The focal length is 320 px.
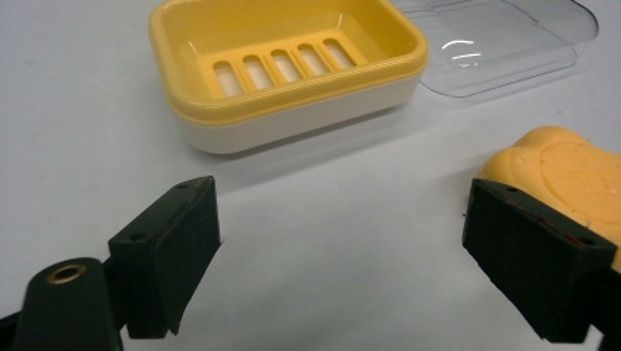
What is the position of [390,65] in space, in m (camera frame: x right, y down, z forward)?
(0.037, -0.052, 0.147)

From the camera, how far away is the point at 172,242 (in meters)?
0.068

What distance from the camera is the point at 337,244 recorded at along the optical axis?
0.443 feet

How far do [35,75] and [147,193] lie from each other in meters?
0.114

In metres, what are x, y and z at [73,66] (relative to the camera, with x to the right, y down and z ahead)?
(-0.142, -0.066, 0.189)

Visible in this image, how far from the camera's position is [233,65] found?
18.2cm

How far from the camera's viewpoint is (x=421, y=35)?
16.3cm

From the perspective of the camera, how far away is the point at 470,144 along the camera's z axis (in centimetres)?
17.2

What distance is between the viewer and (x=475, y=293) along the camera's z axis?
12.7cm

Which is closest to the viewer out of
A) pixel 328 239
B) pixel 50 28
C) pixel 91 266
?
pixel 91 266

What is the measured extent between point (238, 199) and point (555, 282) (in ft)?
0.381

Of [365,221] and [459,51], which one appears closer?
[365,221]

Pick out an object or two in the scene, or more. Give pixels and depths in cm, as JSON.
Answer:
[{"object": "dish", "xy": [286, 66], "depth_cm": 19.0}, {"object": "soap", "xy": [567, 176], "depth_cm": 11.9}]

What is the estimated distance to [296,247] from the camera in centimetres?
13.4

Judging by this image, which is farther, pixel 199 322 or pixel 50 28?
pixel 50 28

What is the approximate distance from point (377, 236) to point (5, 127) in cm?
19.2

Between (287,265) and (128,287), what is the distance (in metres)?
0.073

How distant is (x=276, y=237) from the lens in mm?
136
